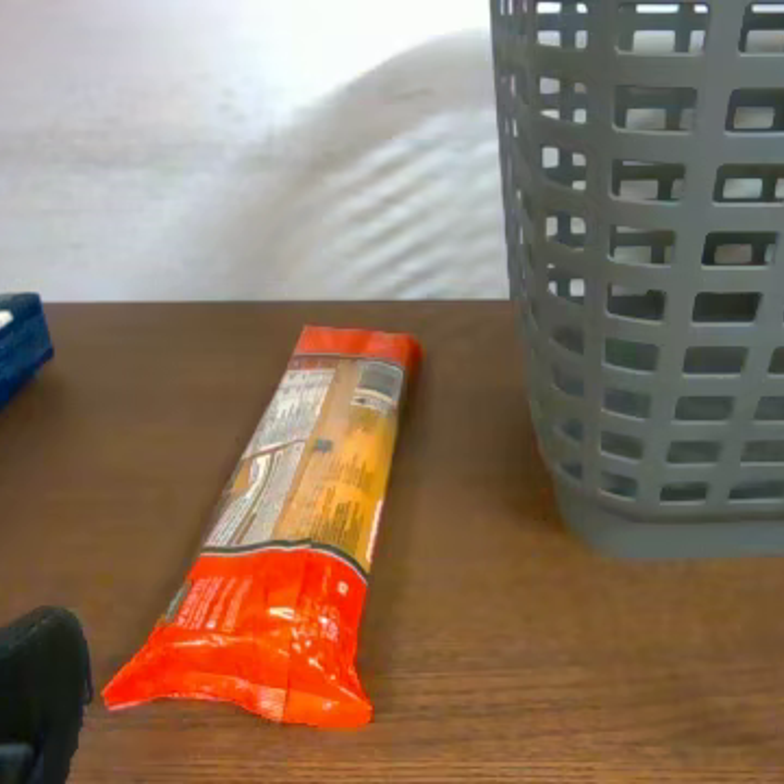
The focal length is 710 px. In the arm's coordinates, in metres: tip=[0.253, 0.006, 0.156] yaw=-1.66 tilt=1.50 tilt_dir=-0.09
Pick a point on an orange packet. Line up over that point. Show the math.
Orange packet: pixel (251, 643)
Going straight down, the gripper lands: below the image
Offset right in the image ≈ -0.078 m
Offset up in the image ≈ 0.116 m
Image right, in the arm's axes = (cos(yaw), sin(yaw)) = (cos(-1.66), sin(-1.66)) = (-0.089, -0.996)
Image up, in the arm's axes = (-sin(yaw), cos(yaw)) = (0.996, -0.089)
Move = offset right × image right + offset up × image up = -0.078 × (-0.089, -0.996) + 0.116 × (0.996, -0.089) = (0.122, 0.067) m
Target = tip + move = (0.253, 0.006) + (0.122, 0.067) = (0.375, 0.073) m
Distance to move = √(0.122² + 0.067²) = 0.139 m
Already lined up (within 0.02 m)? 0.139 ≥ 0.02, so no
